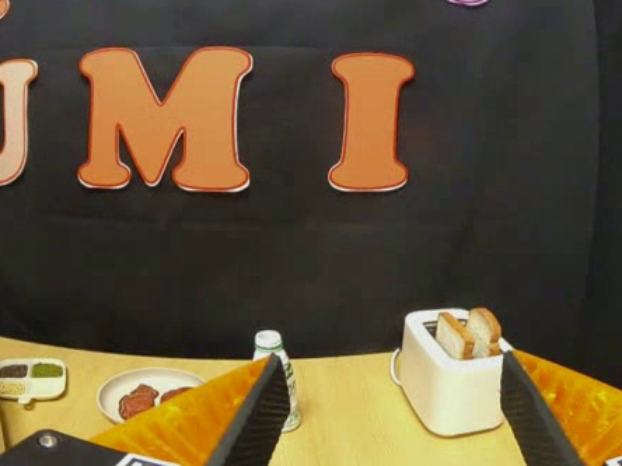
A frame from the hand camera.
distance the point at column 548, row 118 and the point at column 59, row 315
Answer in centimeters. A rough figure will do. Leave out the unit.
124
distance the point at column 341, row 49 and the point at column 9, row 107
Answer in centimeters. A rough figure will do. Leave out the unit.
75
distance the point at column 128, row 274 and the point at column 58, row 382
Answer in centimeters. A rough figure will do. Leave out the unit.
31
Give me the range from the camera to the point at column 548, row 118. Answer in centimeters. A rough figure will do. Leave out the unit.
86
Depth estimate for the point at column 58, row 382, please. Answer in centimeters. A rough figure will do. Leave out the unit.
71
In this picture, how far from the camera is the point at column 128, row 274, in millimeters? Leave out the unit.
907
